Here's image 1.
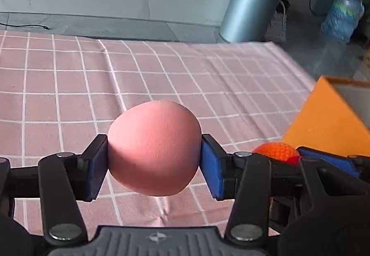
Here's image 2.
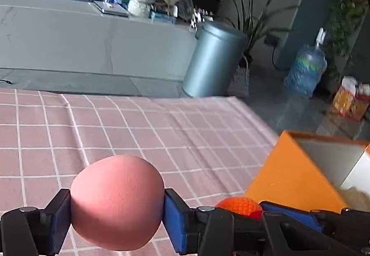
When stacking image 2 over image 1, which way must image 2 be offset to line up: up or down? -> up
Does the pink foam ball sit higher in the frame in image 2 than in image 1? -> no
